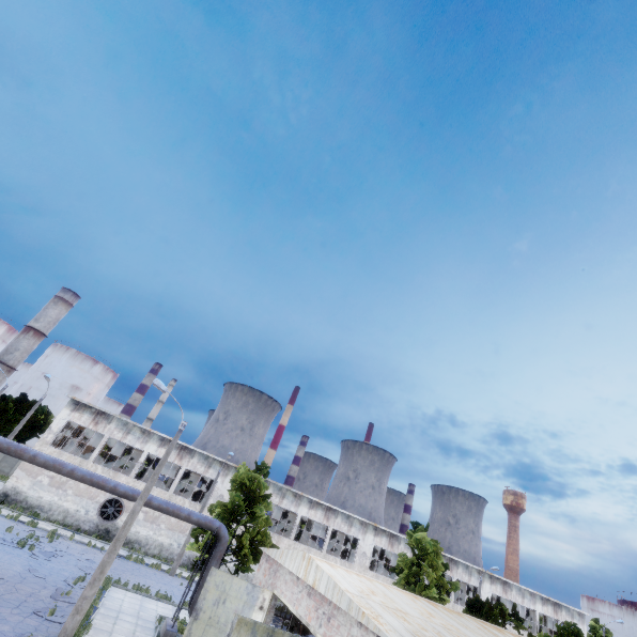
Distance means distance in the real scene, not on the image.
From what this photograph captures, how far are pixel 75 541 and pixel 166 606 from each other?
12.0m

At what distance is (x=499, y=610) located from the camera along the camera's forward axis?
25.0 m

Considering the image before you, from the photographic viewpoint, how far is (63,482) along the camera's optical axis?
3222 centimetres

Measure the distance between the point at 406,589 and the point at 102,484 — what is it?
1997 centimetres

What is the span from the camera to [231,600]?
45.7 feet

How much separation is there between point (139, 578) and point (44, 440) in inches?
669

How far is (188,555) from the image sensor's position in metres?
33.3

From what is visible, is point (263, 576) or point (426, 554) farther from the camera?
point (426, 554)

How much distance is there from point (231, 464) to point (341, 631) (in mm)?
31108

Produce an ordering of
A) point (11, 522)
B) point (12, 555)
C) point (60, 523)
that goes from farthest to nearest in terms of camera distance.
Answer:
point (60, 523) → point (11, 522) → point (12, 555)

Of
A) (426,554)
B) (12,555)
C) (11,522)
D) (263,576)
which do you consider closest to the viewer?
(263,576)

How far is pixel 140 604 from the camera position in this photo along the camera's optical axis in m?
20.1

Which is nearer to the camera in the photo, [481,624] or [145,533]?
[481,624]

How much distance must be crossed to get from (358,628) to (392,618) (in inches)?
38.2

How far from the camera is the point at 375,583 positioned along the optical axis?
12.4 metres

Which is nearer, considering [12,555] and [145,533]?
[12,555]

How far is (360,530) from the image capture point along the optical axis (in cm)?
3996

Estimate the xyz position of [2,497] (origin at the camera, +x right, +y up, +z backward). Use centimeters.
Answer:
(-2751, -1585, -3038)

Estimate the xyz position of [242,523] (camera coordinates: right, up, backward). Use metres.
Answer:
(-4.51, -12.35, -20.28)

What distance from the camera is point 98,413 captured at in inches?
1396

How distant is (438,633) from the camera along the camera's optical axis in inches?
363

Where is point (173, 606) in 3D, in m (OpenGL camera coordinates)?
(-9.23, -18.60, -21.78)

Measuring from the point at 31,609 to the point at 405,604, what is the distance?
1605cm
